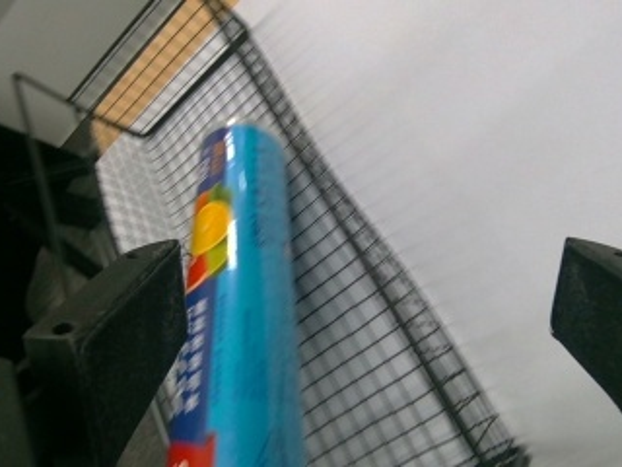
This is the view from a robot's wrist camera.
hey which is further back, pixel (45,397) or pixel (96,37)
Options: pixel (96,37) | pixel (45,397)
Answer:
pixel (96,37)
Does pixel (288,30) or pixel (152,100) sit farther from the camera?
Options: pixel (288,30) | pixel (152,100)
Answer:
pixel (152,100)
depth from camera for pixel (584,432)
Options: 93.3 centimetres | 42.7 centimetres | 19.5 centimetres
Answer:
19.5 centimetres
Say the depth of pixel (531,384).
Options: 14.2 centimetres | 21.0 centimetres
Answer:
21.0 centimetres
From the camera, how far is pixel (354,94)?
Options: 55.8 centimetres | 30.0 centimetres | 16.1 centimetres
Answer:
30.0 centimetres
